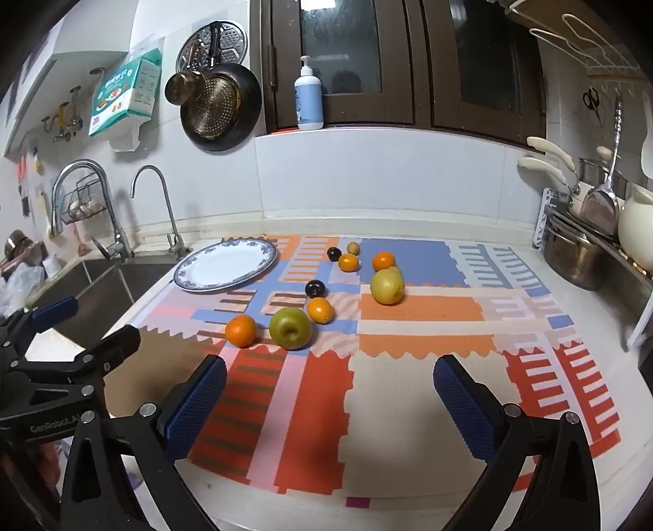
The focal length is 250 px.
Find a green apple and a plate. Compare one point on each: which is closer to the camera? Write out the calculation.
Green apple: pixel (291, 327), depth: about 27.3 cm
Plate: pixel (225, 264), depth: about 48.7 cm
Compare the depths: 27.3 < 48.7
Closer: green apple
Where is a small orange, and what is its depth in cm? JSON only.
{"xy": [241, 329], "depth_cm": 28.4}
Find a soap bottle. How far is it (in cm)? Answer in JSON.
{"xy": [307, 85], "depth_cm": 42.5}
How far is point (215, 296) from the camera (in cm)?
39.4
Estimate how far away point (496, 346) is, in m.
0.263
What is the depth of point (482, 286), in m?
0.377
